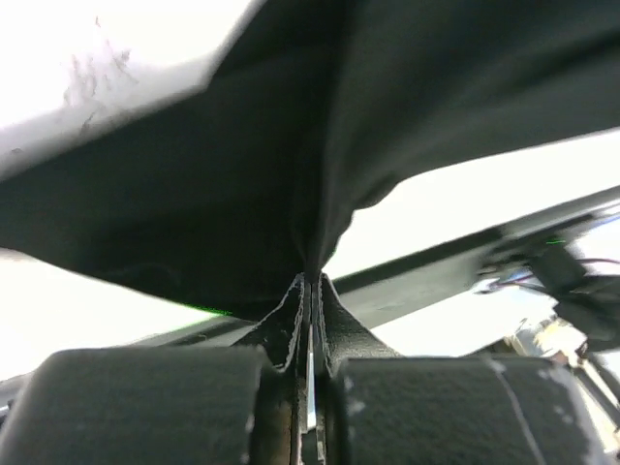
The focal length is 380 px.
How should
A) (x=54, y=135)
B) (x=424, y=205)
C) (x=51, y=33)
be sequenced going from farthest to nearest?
(x=424, y=205) > (x=54, y=135) > (x=51, y=33)

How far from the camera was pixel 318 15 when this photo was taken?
0.456ft

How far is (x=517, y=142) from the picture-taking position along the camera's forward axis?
24.3 cm

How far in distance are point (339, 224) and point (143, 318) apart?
143mm

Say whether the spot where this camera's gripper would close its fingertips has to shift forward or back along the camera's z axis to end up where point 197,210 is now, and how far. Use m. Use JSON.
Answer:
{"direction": "forward", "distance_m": 0.039}

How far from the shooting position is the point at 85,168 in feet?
0.491

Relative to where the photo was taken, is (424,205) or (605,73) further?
(424,205)

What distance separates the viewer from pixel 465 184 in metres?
0.293

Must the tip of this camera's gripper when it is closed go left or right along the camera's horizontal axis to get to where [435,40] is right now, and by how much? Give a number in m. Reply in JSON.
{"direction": "right", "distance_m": 0.053}

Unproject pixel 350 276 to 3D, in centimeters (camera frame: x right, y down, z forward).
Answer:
(3.0, 3.8, 33.4)

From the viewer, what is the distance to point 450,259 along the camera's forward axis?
395 mm

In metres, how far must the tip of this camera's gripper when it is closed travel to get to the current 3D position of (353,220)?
0.118

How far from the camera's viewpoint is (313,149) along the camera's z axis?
0.185 metres

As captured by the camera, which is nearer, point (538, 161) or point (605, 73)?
point (605, 73)

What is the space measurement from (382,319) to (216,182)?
0.322m

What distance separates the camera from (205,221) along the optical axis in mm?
197

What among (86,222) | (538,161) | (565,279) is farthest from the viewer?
(565,279)

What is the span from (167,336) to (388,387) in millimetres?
283

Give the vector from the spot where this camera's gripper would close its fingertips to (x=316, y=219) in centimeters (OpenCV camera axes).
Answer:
(0.2, -2.7, 6.5)

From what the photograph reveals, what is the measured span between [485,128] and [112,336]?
0.269 m

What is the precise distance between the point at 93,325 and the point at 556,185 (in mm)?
415

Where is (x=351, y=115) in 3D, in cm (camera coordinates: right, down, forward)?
(1.6, -5.4, 17.4)

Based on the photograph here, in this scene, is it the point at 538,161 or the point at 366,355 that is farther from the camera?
the point at 538,161

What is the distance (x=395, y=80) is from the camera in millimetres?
170

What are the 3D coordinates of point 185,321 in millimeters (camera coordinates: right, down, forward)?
(-95, 64, 276)

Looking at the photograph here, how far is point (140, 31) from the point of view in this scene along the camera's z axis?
0.123 meters

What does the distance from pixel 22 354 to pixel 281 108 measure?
0.705 ft
